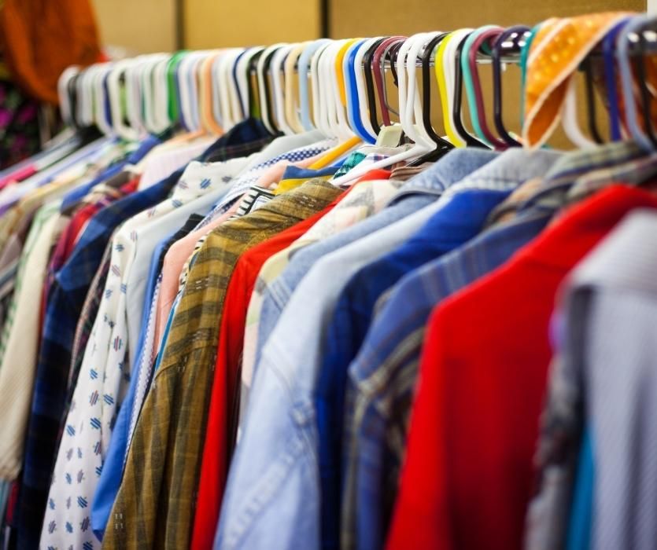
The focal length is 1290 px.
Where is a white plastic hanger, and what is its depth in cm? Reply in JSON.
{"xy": [398, 156], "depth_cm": 115.9}
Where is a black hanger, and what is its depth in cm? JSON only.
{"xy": [427, 106], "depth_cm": 116.9}
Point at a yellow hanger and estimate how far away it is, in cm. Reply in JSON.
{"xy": [444, 93], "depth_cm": 112.9}
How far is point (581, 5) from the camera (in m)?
1.38
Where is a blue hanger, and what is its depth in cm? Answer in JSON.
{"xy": [611, 78], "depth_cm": 96.8}
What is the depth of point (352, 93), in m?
1.23
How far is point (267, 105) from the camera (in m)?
1.39
